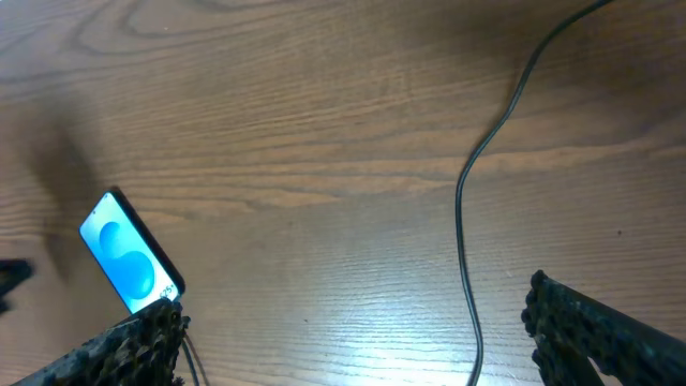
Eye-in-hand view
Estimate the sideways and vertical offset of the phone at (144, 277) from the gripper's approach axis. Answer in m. 0.220 meters left; 0.176 meters down.
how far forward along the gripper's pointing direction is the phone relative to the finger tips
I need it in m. 0.238 meters.
